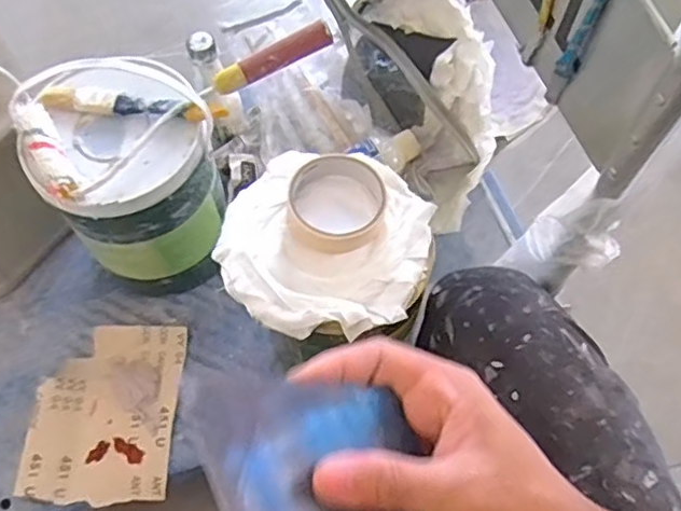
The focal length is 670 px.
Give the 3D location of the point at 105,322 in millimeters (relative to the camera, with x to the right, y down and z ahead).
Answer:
(-272, 78, 773)

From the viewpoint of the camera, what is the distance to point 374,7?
0.80 metres

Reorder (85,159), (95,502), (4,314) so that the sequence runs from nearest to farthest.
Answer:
1. (85,159)
2. (95,502)
3. (4,314)

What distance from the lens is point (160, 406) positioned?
2.368 feet

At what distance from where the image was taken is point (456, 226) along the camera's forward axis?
786 mm

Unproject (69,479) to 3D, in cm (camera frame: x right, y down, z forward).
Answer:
(-27.9, 23.0, 68.8)

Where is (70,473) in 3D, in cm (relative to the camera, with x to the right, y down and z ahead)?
(-27.9, 22.5, 69.0)

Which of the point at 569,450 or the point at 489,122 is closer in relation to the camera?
the point at 569,450

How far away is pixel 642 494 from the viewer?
1.619ft

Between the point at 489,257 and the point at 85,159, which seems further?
the point at 489,257

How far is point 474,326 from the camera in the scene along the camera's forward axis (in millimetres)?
572

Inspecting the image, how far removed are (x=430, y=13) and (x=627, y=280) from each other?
44.8cm

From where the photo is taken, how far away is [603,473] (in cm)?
49.6

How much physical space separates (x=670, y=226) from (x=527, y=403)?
1.755 ft

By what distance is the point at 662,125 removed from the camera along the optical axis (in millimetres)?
428

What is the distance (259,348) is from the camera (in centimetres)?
75.3

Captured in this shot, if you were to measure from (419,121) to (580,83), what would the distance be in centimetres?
27.2

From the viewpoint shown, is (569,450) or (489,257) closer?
(569,450)

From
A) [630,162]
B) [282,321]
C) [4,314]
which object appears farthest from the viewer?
[4,314]

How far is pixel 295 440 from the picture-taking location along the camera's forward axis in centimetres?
28.8

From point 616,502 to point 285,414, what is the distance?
12.54 inches

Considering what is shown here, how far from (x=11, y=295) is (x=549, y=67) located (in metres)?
0.63

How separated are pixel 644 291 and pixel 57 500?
753 mm
